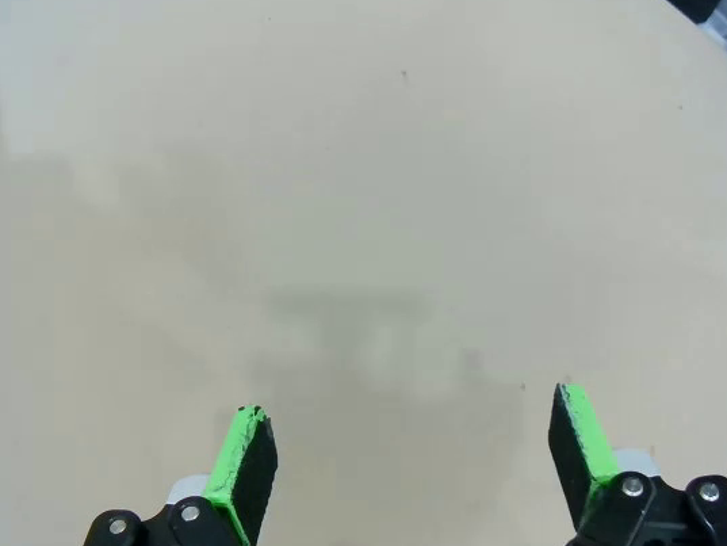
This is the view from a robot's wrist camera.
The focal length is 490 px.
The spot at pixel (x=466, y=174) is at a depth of 27.6 cm.
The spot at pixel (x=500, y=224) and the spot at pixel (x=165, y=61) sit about 22.6 cm from each other.
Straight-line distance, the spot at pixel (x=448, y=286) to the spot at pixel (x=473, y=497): 11.8 cm.
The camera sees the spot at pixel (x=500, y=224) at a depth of 27.3 cm.
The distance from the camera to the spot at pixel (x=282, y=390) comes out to 24.4 cm.
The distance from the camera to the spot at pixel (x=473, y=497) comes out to 24.5 cm.
